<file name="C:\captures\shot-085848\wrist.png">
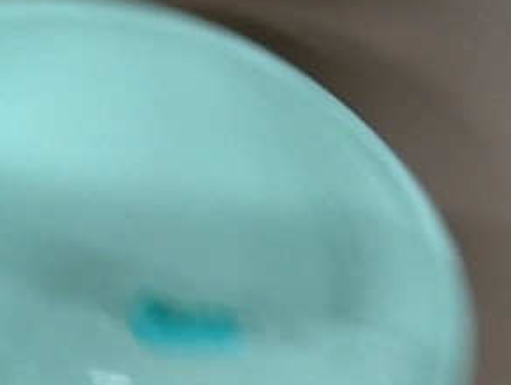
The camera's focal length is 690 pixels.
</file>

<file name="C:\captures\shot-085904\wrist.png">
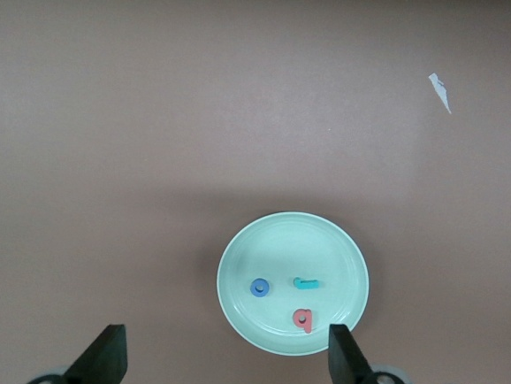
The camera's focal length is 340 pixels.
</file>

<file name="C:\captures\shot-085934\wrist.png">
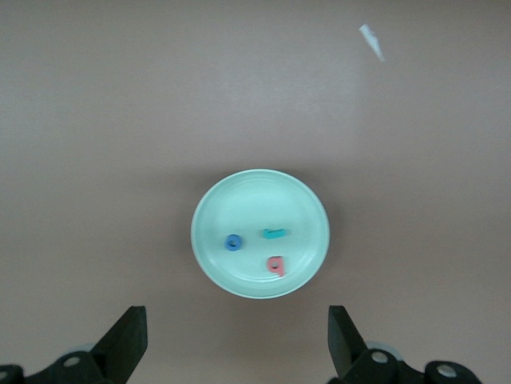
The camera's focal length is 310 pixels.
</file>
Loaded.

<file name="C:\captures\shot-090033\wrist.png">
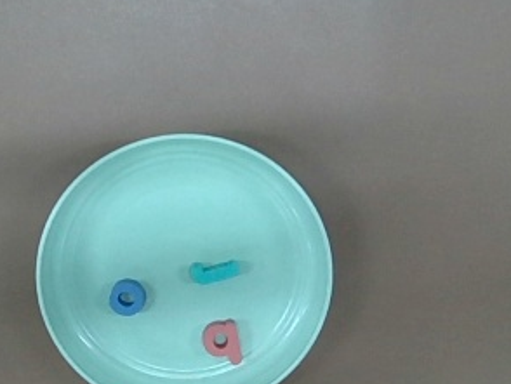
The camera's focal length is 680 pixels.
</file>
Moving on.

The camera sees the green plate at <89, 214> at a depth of four hundred forty-seven millimetres.
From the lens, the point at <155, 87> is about four hundred forty-four millimetres away.
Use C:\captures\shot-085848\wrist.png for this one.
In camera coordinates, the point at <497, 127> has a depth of one hundred seventy-eight millimetres.
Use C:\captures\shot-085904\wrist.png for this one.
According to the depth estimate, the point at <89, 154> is four hundred seventy-four millimetres from the camera.
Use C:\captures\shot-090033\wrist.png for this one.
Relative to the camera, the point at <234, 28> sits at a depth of four hundred forty-two millimetres.
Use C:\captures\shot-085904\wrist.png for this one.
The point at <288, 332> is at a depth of four hundred sixty-nine millimetres.
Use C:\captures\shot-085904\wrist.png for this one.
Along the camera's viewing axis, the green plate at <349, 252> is four hundred forty-nine millimetres out.
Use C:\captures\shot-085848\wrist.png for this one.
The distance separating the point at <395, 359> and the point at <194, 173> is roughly eighty millimetres.
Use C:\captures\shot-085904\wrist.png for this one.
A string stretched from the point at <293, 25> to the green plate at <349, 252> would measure two hundred ninety-eight millimetres.
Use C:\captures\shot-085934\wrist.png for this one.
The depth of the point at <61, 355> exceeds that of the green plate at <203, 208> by eighty-three millimetres.
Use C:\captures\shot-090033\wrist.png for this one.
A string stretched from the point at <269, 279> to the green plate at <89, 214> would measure one hundred thirty-three millimetres.
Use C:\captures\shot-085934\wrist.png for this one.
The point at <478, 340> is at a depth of five hundred five millimetres.
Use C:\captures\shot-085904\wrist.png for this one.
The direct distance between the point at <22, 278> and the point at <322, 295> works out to four hundred forty-five millimetres.
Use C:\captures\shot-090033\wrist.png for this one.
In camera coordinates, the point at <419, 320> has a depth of five hundred one millimetres.
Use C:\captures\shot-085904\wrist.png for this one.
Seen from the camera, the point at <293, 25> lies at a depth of four hundred thirty-three millimetres.
